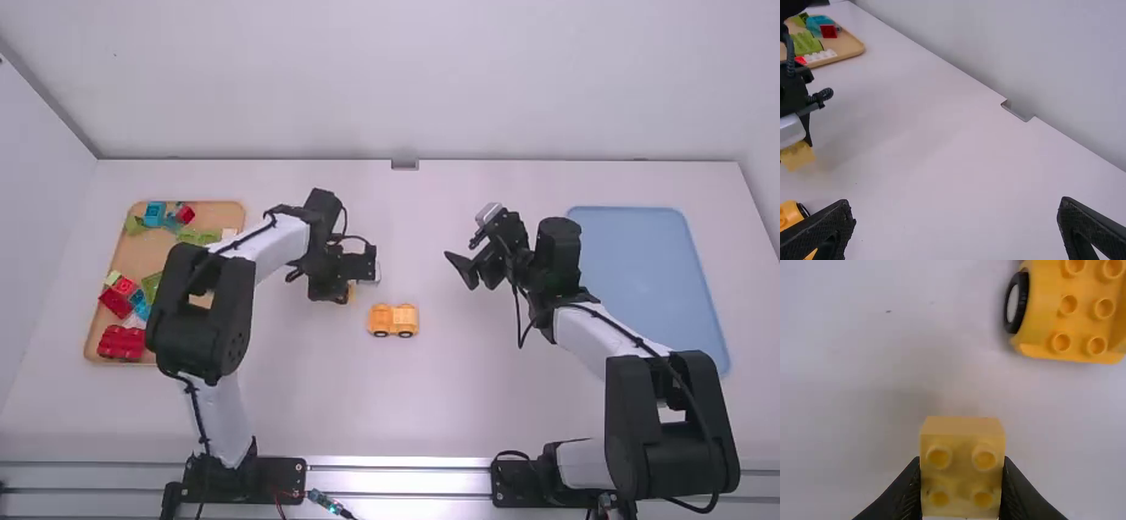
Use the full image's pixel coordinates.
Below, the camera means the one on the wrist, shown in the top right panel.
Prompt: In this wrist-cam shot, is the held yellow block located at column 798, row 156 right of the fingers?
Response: no

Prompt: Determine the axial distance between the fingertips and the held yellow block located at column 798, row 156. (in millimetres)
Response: 152 mm

